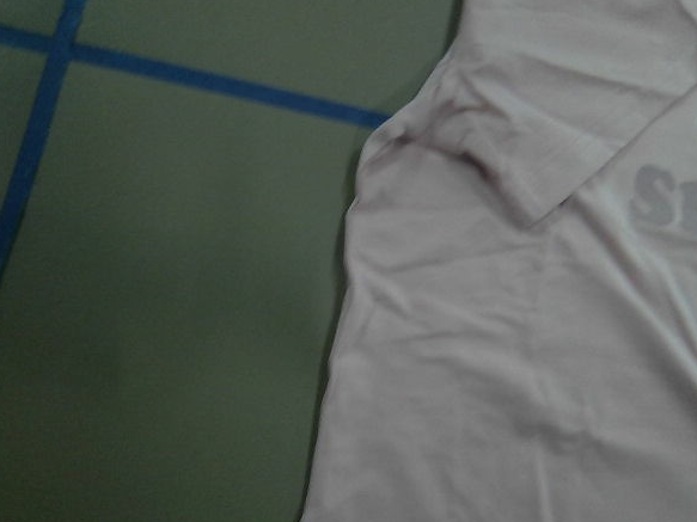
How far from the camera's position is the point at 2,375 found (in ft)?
0.78

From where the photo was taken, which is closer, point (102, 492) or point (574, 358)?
point (102, 492)

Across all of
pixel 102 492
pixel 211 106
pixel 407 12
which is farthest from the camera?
pixel 407 12

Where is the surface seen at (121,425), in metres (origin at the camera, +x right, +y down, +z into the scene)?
(-0.099, 0.072, 0.240)

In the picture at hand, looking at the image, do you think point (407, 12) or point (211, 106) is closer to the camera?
point (211, 106)

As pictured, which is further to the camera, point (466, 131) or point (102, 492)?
point (466, 131)

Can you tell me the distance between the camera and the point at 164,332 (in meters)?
0.25

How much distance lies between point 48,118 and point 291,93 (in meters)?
0.11

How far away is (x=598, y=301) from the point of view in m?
0.28

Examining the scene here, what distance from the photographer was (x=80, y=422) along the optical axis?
0.24 meters

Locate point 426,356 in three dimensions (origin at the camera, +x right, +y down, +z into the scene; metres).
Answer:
(0.037, 0.045, 0.262)

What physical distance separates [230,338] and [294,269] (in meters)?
0.04

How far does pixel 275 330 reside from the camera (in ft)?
0.84

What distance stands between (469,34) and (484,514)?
0.24m

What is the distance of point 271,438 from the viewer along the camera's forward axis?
24.8 cm

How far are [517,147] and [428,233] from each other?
66 mm

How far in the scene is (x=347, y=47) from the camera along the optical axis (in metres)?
0.29

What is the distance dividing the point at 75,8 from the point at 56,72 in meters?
0.03

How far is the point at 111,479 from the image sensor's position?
0.24 meters

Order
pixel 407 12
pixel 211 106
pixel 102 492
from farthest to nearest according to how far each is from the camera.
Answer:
pixel 407 12 > pixel 211 106 > pixel 102 492

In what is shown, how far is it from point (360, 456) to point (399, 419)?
0.080 ft

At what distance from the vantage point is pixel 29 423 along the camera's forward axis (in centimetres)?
23.5

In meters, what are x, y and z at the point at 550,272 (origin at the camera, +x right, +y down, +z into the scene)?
(0.102, 0.006, 0.280)
